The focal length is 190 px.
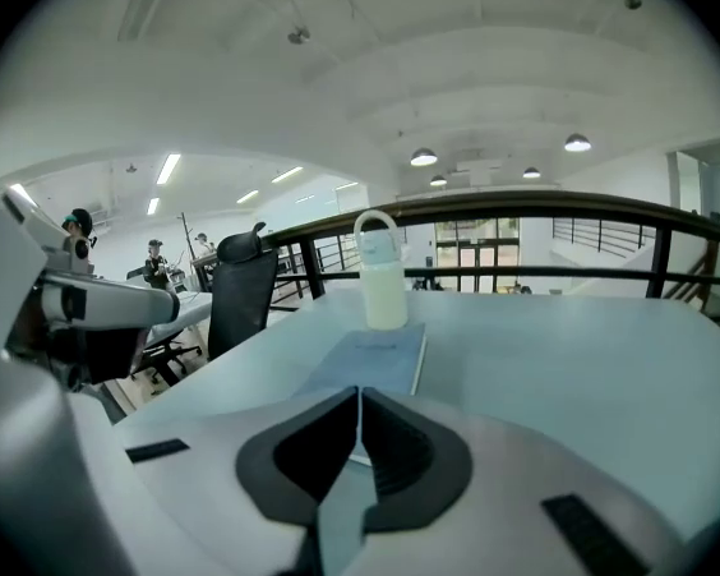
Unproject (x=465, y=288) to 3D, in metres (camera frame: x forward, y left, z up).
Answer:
(6.972, -4.134, 0.014)

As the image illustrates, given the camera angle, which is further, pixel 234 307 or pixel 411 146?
pixel 411 146

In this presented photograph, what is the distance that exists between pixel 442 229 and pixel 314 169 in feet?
17.445

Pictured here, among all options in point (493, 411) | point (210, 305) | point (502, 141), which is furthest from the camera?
point (502, 141)

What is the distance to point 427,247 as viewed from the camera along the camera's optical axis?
22.824 ft

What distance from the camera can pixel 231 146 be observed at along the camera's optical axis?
63.32 inches

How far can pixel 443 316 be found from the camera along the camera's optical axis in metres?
0.385

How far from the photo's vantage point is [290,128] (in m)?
2.197

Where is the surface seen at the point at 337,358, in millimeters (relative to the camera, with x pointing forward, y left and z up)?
(290, 35, -110)

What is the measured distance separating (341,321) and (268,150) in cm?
265.8

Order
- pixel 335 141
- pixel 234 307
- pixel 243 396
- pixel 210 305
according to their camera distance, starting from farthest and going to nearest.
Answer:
pixel 335 141 > pixel 210 305 > pixel 234 307 > pixel 243 396

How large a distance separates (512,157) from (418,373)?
6.892 m

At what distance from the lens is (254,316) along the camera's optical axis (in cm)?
71.5

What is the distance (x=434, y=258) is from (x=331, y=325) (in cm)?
728.2

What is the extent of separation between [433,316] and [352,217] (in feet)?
1.476

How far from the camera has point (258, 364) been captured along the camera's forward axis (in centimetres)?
31.8

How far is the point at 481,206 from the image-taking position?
18.47 inches

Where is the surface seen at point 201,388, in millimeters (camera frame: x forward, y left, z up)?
(258, 280, -175)

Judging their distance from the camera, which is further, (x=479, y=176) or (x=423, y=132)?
(x=479, y=176)

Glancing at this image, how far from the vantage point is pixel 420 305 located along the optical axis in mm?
448

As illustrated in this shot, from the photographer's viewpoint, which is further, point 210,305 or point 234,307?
point 210,305

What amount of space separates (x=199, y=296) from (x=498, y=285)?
788.0 centimetres

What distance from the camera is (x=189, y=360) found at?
1.764 meters
